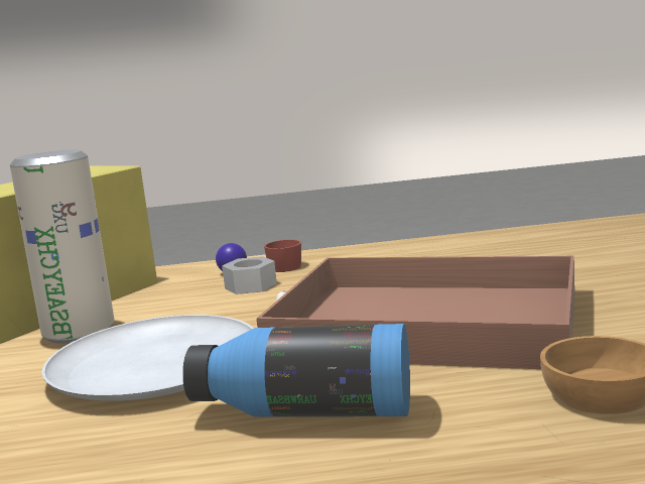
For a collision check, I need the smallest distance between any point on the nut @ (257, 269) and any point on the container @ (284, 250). 2 cm
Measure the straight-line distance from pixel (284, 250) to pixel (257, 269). 6 cm
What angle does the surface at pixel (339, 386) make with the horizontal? 86 deg
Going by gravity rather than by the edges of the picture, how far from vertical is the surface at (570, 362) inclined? 20 deg
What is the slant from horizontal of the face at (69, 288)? 90 deg
